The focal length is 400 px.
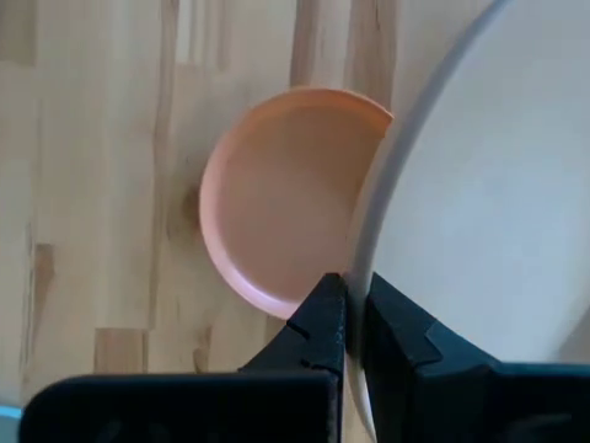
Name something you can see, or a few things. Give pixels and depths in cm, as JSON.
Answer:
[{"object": "tan-pink plate", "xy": [283, 198], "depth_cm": 33.0}]

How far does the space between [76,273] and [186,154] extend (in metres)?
0.124

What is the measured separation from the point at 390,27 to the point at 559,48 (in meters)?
0.239

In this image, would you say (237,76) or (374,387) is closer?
(374,387)

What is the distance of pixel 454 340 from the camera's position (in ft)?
0.217

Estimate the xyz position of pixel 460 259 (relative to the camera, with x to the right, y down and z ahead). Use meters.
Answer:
(0.053, 0.012, 0.125)

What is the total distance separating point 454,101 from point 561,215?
0.072 m

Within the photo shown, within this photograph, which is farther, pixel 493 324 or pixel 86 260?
pixel 86 260

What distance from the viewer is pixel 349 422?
360mm

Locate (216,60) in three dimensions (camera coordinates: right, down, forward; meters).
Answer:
(-0.060, -0.124, 0.311)

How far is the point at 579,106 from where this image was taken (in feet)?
0.423

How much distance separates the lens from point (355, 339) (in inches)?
3.65

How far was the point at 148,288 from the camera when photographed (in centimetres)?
32.0

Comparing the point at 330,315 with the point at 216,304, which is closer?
the point at 330,315

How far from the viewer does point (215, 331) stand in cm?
33.2

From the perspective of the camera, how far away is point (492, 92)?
0.112 meters

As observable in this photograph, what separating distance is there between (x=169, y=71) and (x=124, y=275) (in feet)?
0.525

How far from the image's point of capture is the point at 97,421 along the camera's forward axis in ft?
0.117
